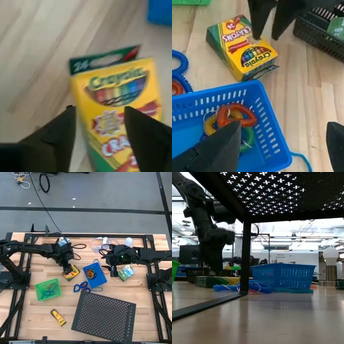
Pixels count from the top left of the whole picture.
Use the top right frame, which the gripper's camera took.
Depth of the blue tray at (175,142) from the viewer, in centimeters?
about 27.5 cm

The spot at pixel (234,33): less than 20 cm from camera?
nope

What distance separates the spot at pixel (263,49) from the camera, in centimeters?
about 33.8 cm

